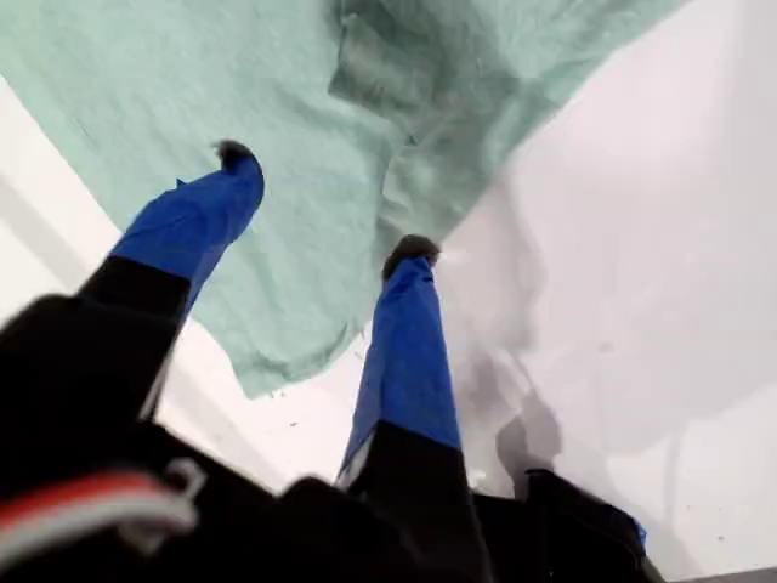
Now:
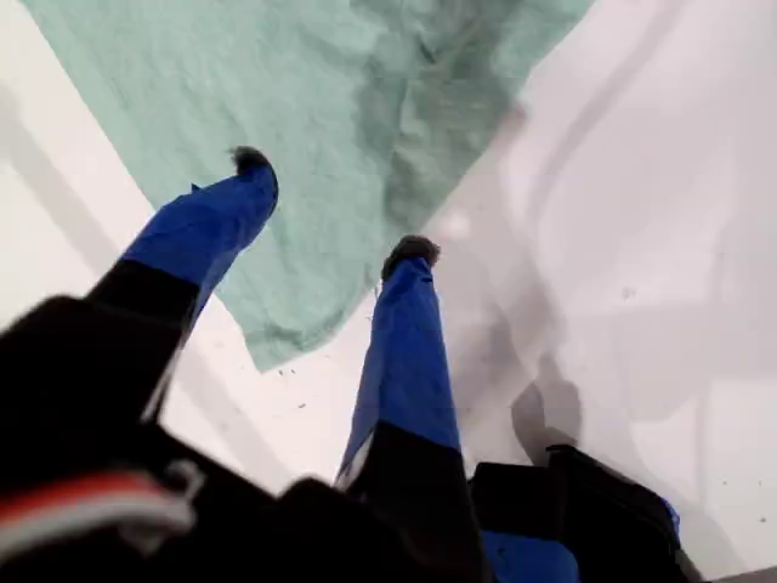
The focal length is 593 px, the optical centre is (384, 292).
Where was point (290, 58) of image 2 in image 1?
[267, 113]
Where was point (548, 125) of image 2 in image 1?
[532, 196]
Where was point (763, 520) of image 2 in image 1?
[721, 538]
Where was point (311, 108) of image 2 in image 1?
[291, 162]
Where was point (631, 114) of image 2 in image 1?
[616, 197]
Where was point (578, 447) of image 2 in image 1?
[555, 472]
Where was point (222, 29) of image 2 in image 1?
[192, 79]
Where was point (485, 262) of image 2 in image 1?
[469, 311]
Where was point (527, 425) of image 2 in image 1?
[509, 449]
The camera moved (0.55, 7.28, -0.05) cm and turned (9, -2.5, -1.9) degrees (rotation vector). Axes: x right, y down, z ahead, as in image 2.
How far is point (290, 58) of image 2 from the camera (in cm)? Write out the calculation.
Same point in image 1: (267, 113)
Lens distortion: small
With the camera's turn undone = (267, 113) rotated by (-9, 2.5, 1.9) degrees = (301, 209)
Parallax in y = 209 - 58 = 151 px
Pixels from centre = 209 - 292 = -83 px
Depth = (focal length × move down - pixels from centre × move ahead) / parallax = (593 × 7.28 - (-83) × (-0.05)) / 151 = (4317.04 - 4.15) / 151 = 4312.89 / 151 = 28.6 cm
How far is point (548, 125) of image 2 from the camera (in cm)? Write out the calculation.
Same point in image 1: (532, 196)
Lens distortion: small
With the camera's turn undone = (532, 196) rotated by (-9, 2.5, 1.9) degrees = (559, 295)
Parallax in y = 295 - 125 = 170 px
Pixels from centre = 295 - 292 = 3 px
Depth = (focal length × move down - pixels from centre × move ahead) / parallax = (593 × 7.28 - 3 × (-0.05)) / 170 = (4317.04 - (-0.15)) / 170 = 4317.19 / 170 = 25.4 cm
